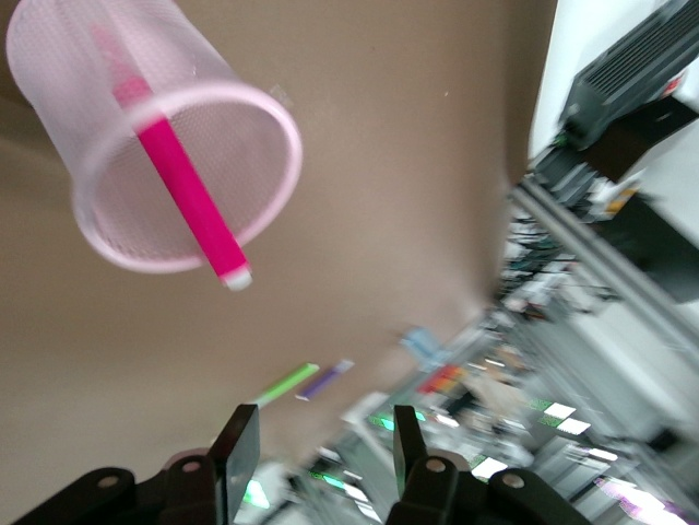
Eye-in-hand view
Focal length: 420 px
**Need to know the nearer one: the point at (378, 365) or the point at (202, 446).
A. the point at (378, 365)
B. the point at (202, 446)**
B

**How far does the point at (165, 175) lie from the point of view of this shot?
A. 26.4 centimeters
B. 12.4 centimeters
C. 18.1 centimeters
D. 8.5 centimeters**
C

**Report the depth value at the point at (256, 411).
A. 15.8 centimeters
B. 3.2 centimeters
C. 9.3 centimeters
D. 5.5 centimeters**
A

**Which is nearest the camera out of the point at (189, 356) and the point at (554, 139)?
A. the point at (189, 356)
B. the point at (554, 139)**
A

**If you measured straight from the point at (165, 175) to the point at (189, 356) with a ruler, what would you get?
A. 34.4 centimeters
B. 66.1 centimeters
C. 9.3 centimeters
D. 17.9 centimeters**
A

